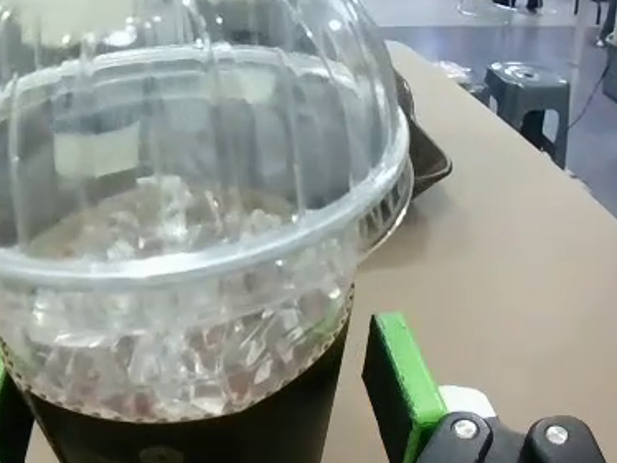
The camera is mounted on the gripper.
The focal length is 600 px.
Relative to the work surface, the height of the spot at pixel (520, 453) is 10.8 cm.
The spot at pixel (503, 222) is 0.0 cm above the work surface.
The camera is 19.3 cm above the work surface.
